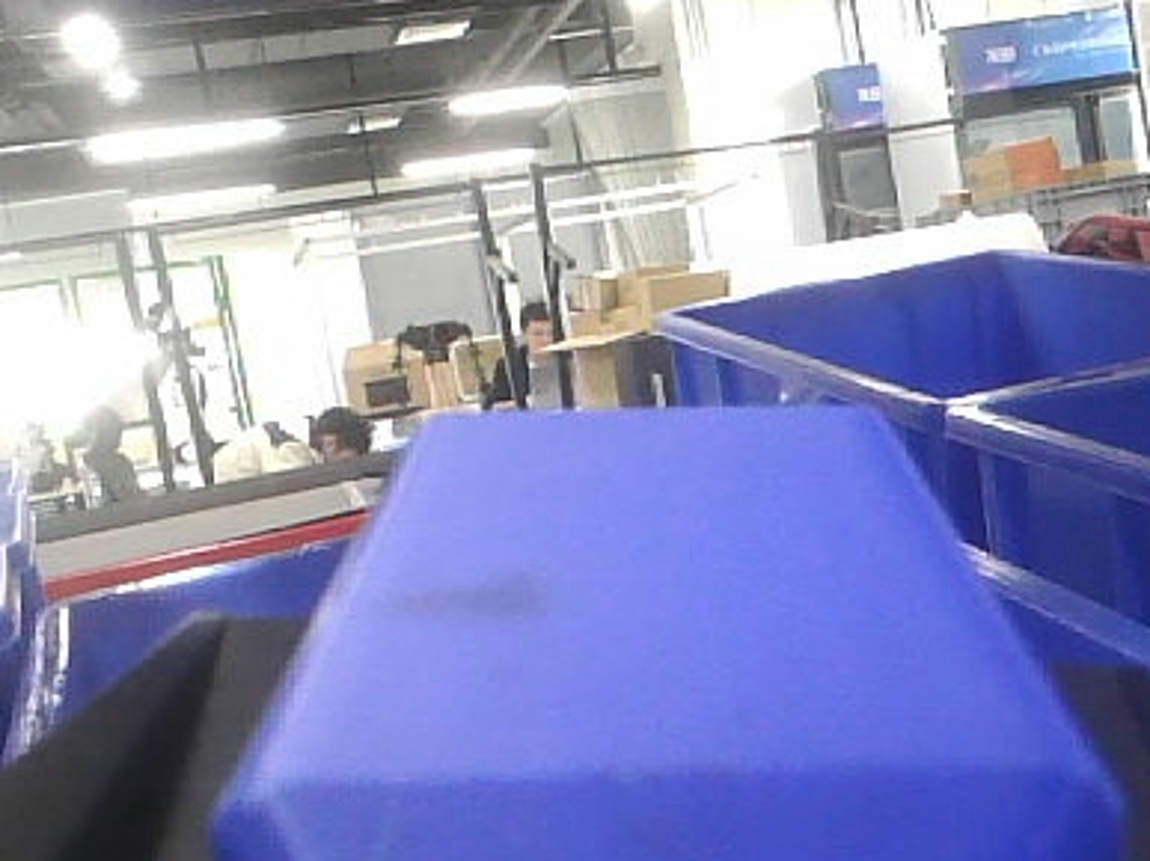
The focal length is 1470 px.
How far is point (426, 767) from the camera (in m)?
0.07
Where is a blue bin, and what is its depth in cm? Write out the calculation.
Pixel: (670, 850)
Edges: (221, 807), (1118, 807)
Apparent span = 1118 - 221 = 897 px
True span ≈ 4.3 cm
Depth = focal length · true span / apparent span = 1470 · 4.3 / 897 = 7.0 cm
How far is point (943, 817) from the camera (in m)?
0.07
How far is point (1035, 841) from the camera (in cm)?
6.8
